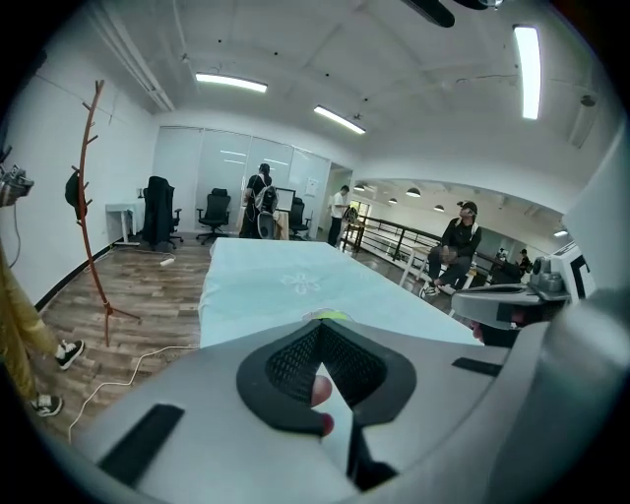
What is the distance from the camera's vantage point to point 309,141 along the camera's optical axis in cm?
321.6

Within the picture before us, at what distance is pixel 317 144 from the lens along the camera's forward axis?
3337mm

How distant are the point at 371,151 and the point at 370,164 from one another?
42.6 centimetres

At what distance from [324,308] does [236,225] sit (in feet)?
9.252

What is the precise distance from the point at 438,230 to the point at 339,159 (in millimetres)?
3283

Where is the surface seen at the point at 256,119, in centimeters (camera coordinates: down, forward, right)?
(-284.8, 247.7, -129.6)

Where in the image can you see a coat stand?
[83, 207]

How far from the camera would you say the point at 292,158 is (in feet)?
10.637

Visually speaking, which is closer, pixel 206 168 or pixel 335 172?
pixel 206 168

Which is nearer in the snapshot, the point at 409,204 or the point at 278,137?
the point at 278,137

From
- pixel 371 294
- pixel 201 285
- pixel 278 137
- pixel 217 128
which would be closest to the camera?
pixel 371 294

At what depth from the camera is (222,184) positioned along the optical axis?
2.710 meters

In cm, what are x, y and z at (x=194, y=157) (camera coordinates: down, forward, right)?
(-187.5, 221.3, -246.0)

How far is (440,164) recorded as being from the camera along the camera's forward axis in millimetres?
2188

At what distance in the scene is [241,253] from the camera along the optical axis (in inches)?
26.10

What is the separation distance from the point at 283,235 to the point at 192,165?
2.424 meters

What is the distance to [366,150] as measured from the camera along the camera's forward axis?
377.9 centimetres

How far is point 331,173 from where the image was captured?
4401 millimetres
